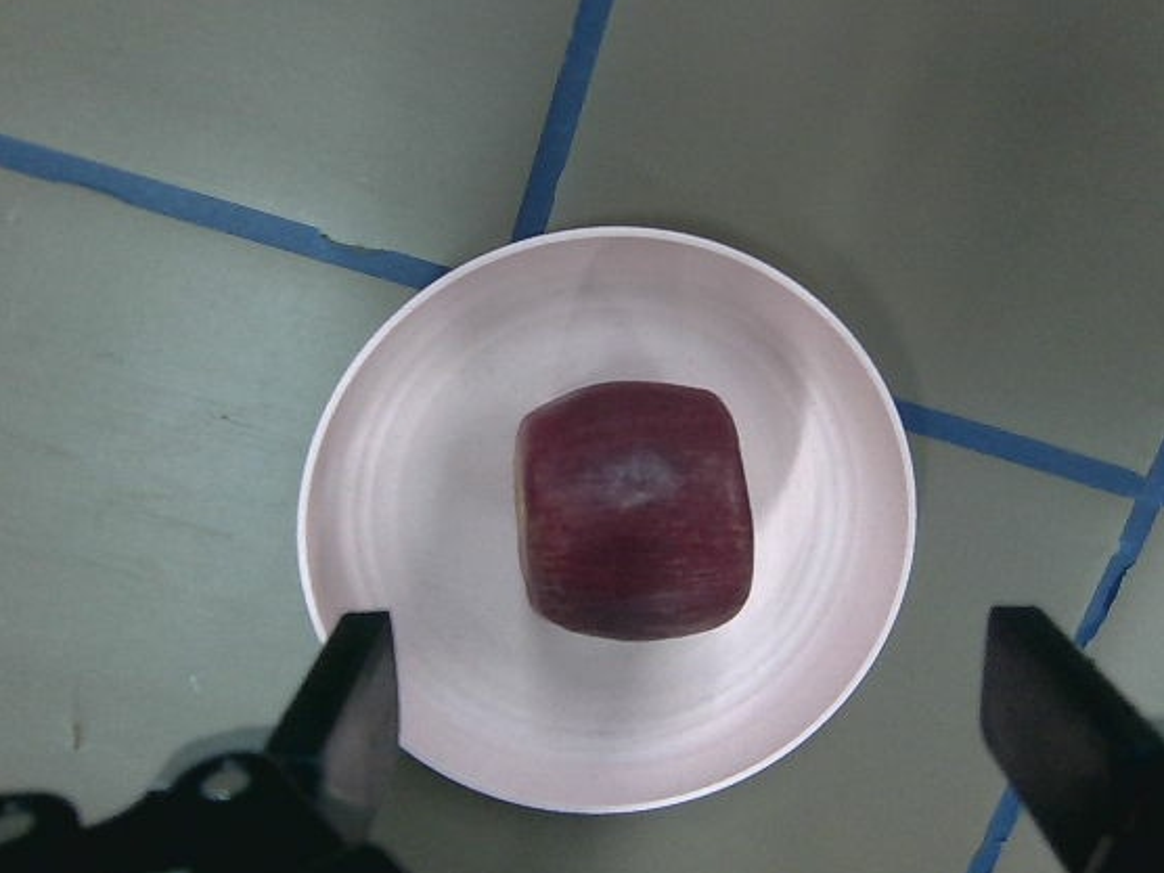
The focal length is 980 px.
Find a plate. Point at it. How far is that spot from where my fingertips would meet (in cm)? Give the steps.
Where the fingertips would meet: at (686, 636), depth ~ 15.9 cm
Plate: at (536, 714), depth ~ 34.4 cm
Ahead = object depth - fingertip depth = 34.4 - 15.9 = 18.5 cm
Right of the fingertips ~ -3.9 cm
Down from the fingertips ~ 7.2 cm
Distance = sqrt(ahead**2 + right**2 + down**2) = sqrt(18.5**2 + (-3.9)**2 + 7.2**2) = 20.2 cm
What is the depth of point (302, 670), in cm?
34.4
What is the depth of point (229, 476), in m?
0.326
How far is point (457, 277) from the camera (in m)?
0.288
